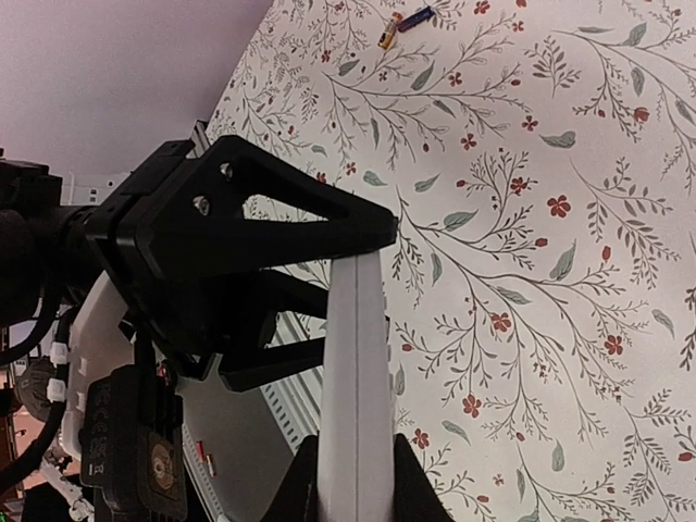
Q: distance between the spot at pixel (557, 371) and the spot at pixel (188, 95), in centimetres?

72.5 centimetres

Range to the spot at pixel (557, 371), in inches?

9.0 inches

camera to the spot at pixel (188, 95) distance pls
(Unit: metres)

0.625 metres

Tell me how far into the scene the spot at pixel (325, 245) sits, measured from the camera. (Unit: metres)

0.117 metres

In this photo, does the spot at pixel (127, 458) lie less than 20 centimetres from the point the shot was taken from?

Yes

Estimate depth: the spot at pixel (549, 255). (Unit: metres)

0.239 metres

